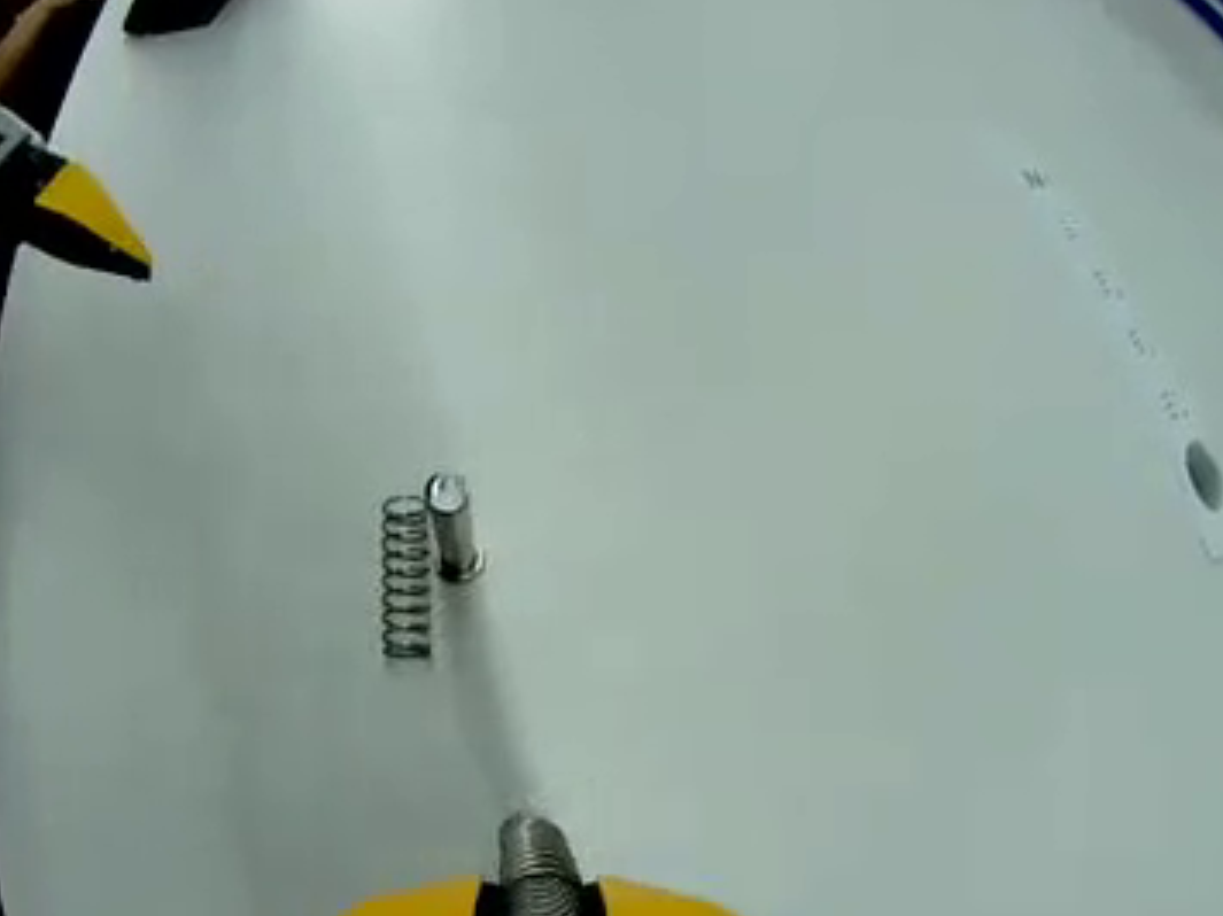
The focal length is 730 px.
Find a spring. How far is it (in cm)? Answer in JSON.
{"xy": [404, 525], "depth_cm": 24.1}
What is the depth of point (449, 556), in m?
0.223
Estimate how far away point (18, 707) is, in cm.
21.0
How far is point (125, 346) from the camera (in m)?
0.262
